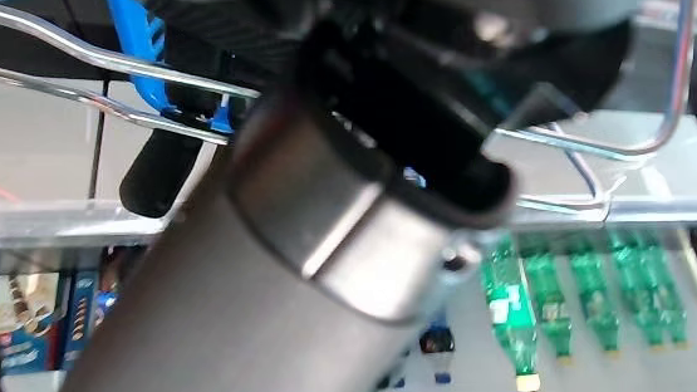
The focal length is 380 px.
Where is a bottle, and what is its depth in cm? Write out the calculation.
Location: (506, 297)
Opposite edges: (495, 250), (531, 391)
Span in the image = √((531 − 495)² + (391 − 250)²) = 146 px
True span ≈ 18.5 cm
Depth = focal length × true span / span in the image = 380 × 18.5 / 146 = 48.2 cm
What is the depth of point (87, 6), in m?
0.562
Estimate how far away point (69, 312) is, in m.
0.544
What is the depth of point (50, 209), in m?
0.393
